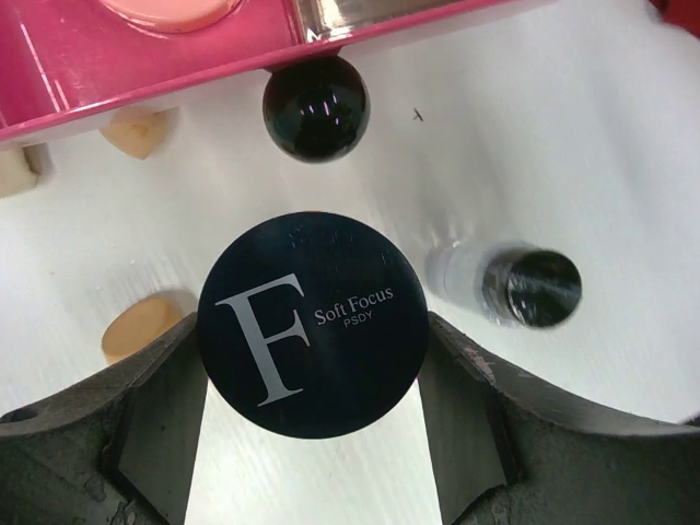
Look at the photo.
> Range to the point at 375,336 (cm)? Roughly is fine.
13
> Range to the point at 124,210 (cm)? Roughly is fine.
24
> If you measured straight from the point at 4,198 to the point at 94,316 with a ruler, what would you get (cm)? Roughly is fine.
7
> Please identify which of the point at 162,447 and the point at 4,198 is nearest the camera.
point at 162,447
